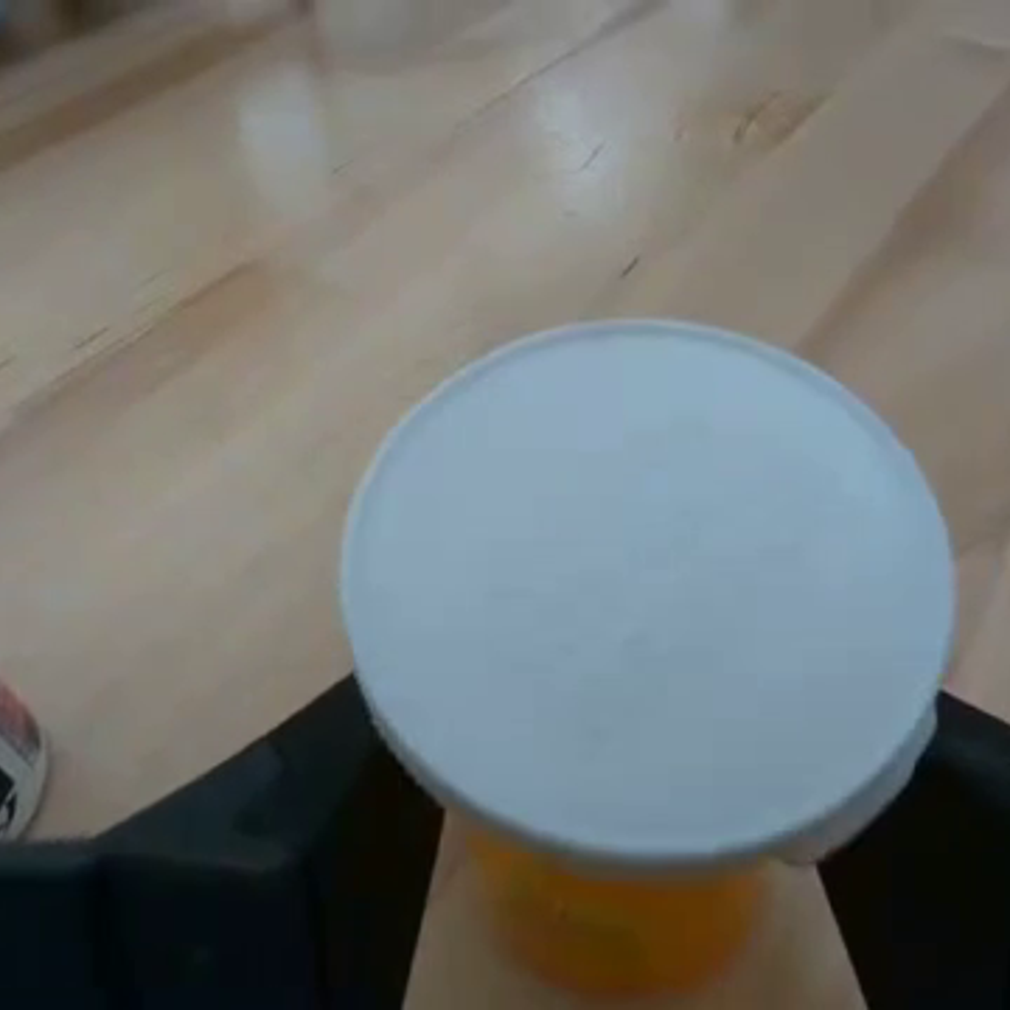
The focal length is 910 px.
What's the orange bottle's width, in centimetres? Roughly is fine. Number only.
4
